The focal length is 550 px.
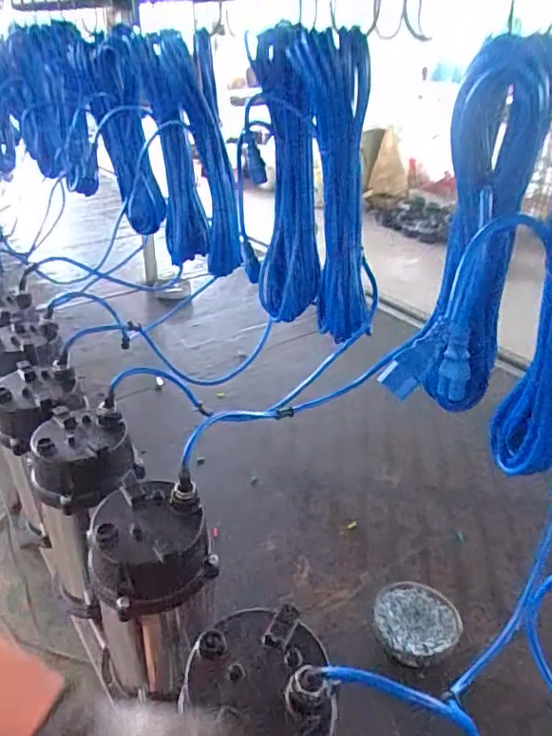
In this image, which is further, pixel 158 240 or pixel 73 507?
pixel 158 240

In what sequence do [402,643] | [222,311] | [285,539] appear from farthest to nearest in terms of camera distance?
[222,311], [285,539], [402,643]

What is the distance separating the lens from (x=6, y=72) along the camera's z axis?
4.528 feet

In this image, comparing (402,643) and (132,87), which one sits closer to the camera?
(402,643)

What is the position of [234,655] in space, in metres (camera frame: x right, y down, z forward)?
(-0.033, 0.227, 0.432)

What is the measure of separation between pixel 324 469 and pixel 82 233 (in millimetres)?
1617

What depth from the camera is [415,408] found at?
1.086m

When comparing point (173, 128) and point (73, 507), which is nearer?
point (73, 507)

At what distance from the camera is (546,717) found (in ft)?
2.103

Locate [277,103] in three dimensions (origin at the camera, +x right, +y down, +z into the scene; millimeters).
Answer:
(2, -312, 646)

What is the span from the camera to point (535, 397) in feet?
1.686

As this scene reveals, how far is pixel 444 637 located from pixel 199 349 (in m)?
0.858

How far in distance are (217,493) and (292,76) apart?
0.622 m

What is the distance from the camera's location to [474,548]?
2.767 feet

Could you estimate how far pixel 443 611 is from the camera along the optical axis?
0.726 meters

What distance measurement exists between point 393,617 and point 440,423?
0.434 meters

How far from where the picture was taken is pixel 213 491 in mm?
912

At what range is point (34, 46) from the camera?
3.864ft

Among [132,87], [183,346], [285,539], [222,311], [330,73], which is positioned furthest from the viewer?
[222,311]

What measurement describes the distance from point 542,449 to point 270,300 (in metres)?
0.411

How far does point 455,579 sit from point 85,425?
57.1 cm

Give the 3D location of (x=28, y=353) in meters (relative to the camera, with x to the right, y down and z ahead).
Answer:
(-0.377, -0.022, 0.837)

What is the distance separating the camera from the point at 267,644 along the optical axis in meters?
0.439
